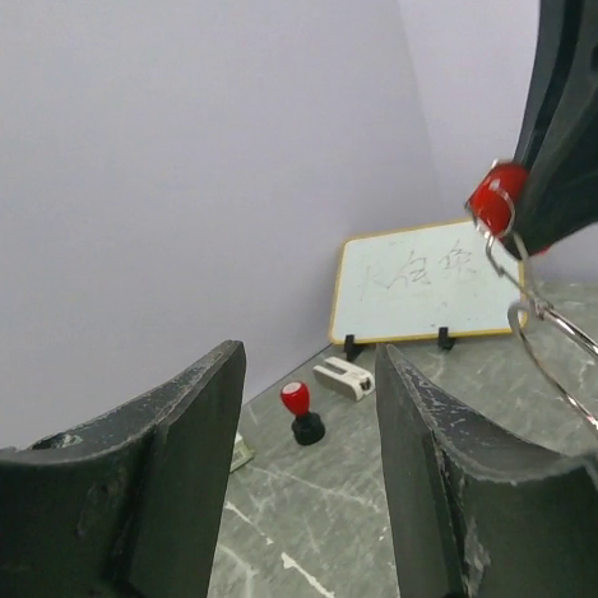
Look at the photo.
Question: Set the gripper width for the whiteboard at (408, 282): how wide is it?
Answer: Around 26.0 cm

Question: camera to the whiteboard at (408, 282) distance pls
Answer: Around 79.1 cm

